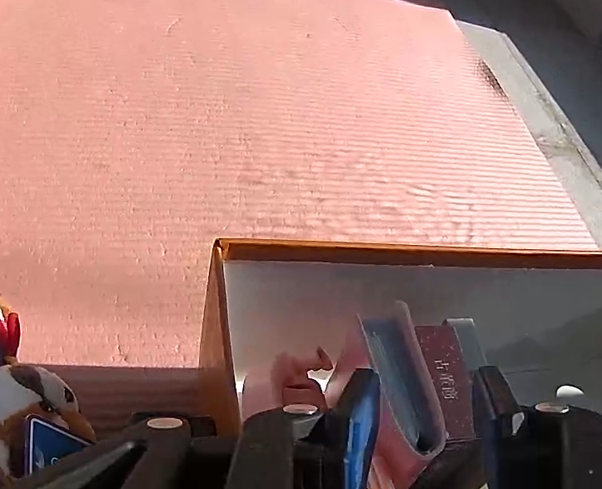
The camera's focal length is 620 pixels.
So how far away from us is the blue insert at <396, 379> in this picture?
9.2 inches

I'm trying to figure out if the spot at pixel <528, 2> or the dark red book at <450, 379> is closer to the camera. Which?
the dark red book at <450, 379>

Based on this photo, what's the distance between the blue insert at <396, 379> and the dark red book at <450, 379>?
1.2 inches

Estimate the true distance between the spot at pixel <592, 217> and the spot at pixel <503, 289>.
11.0 inches

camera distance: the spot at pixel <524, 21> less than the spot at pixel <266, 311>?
nope

